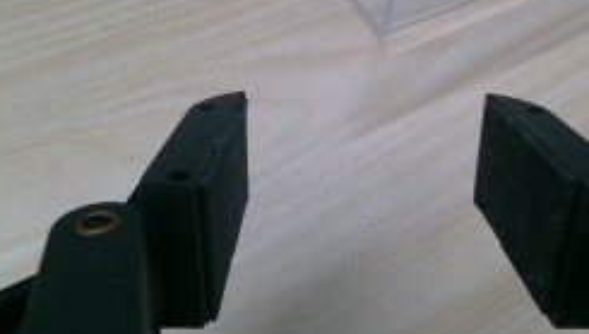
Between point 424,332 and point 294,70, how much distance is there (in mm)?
89

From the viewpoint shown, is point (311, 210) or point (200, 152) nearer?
point (200, 152)

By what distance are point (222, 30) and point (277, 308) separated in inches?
3.78

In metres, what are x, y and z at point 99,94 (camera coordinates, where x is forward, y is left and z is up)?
(0.165, 0.060, 0.023)

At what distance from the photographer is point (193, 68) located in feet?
0.557

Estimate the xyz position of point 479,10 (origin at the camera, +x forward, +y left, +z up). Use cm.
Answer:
(18.3, -6.8, 5.7)

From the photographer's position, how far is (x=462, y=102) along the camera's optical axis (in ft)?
0.538

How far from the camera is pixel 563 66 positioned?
171 millimetres

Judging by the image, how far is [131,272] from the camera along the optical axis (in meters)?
0.064

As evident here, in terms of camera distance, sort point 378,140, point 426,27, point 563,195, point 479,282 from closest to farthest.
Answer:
point 563,195
point 479,282
point 378,140
point 426,27

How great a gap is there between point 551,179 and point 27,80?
0.155 metres

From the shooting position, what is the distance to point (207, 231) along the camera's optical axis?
0.078m

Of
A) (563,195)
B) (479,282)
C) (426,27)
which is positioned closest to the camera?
(563,195)

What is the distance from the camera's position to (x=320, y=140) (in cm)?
15.7

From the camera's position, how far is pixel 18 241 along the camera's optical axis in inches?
5.57

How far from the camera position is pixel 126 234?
0.070 m

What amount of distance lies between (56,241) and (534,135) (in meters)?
0.075

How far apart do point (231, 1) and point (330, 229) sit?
9.3 centimetres

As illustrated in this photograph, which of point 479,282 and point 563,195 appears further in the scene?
point 479,282

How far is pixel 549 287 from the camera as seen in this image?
3.24 inches

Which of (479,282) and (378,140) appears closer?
(479,282)

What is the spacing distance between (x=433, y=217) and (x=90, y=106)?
0.108 m

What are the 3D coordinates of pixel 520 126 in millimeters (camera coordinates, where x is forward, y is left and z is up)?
(91, -41, 7)
